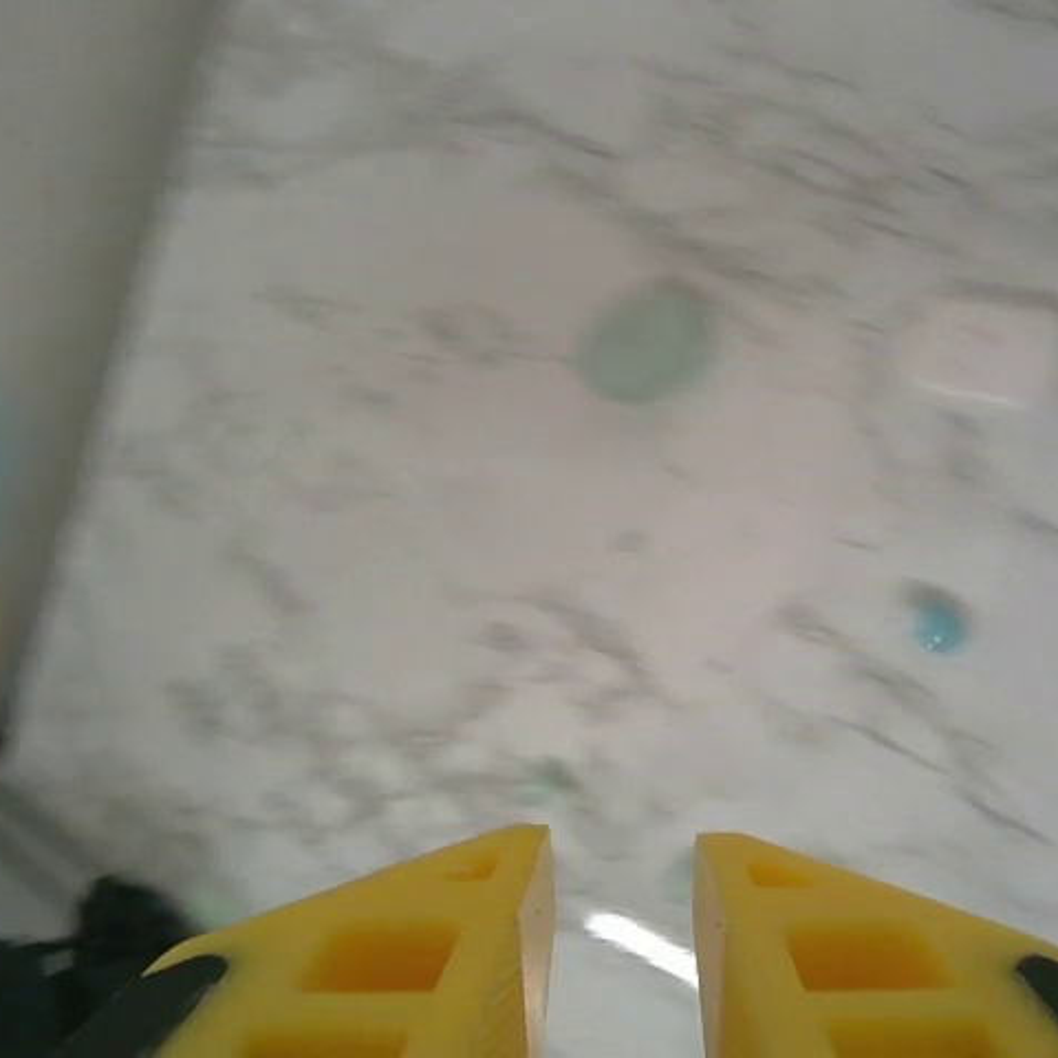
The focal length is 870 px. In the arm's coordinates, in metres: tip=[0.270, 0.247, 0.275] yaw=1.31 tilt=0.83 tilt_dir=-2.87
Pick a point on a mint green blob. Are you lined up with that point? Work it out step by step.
Mint green blob: pixel (651, 342)
Where the gripper would land, going straight down: (976, 778)
Error right in the picture ≈ -0.129 m
Error up in the picture ≈ 0.199 m
Picture right, in the arm's axes = (cos(yaw), sin(yaw)) = (cos(1.31), sin(1.31)) = (0.258, 0.966)
Picture up, in the arm's axes = (-sin(yaw), cos(yaw)) = (-0.966, 0.258)
Move = error right × picture right + error up × picture up = -0.129 × (0.258, 0.966) + 0.199 × (-0.966, 0.258) = (-0.226, -0.073) m
Target = tip + move = (0.270, 0.247) + (-0.226, -0.073) = (0.044, 0.174) m
Distance to move = √((-0.226)² + (-0.073)²) = 0.237 m
Lined up (within 0.02 m)? 0.237 ≥ 0.02, so no
